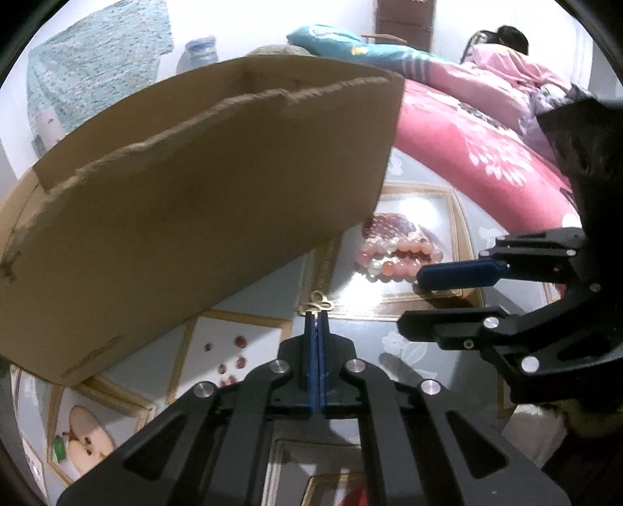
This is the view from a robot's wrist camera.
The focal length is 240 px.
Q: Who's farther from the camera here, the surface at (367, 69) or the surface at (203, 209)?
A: the surface at (367, 69)
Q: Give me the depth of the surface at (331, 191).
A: 128mm
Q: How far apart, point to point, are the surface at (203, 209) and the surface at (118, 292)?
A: 56mm
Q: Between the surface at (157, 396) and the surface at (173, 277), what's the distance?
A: 77mm
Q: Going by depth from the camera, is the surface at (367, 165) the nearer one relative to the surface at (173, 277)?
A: no
